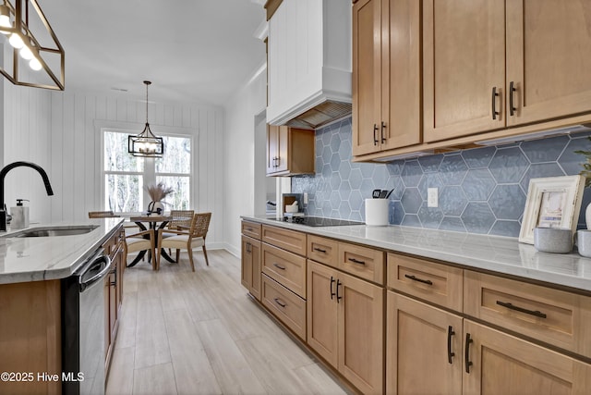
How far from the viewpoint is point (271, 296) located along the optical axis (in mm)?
2857

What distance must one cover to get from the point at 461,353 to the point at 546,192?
2.50 ft

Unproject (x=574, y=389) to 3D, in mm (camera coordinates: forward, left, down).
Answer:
(875, -761, 523)

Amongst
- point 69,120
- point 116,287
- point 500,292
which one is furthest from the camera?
point 69,120

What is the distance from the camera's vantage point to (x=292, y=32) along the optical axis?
2.62 m

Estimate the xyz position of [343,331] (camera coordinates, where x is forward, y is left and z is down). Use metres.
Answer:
(1.83, -0.27, 0.76)

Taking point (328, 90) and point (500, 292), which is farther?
point (328, 90)

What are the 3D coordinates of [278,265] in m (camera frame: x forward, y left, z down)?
(2.68, 0.14, 0.56)

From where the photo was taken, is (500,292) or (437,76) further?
(437,76)

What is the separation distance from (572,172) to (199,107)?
6327 mm

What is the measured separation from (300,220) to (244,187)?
9.43 feet

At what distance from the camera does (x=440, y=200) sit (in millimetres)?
1953

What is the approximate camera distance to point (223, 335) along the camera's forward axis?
259cm

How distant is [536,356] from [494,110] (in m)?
0.93

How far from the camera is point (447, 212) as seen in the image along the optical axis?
6.24 feet

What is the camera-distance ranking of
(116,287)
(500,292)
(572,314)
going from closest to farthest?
1. (572,314)
2. (500,292)
3. (116,287)

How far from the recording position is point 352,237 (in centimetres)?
171

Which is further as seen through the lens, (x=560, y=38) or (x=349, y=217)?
(x=349, y=217)

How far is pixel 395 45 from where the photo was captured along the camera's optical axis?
186 centimetres

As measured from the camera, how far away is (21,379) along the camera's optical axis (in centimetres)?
96

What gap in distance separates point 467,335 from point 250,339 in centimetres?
177

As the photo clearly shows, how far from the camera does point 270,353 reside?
89.6 inches

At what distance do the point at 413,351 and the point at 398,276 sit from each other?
1.04 ft
